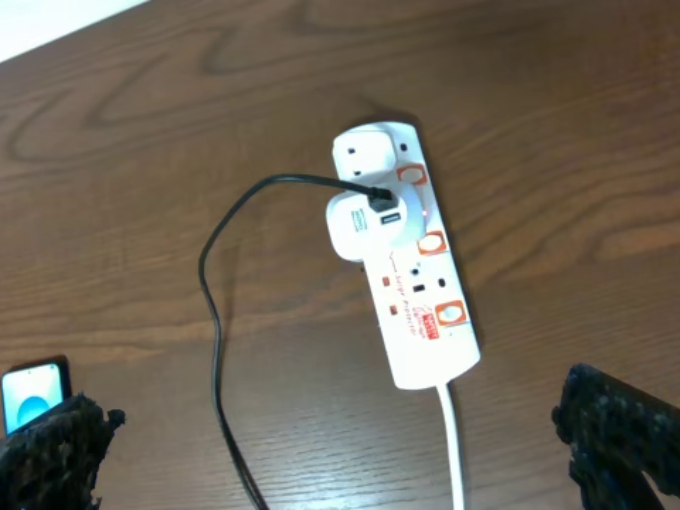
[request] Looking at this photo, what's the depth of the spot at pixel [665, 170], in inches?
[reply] 13.7 in
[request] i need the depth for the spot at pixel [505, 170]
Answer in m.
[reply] 0.371 m
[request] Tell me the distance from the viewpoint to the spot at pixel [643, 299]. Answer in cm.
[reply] 34.2 cm
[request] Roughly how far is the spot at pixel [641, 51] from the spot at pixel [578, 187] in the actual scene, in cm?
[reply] 11.4 cm
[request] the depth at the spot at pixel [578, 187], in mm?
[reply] 359 mm
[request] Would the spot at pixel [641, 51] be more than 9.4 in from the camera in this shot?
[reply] yep
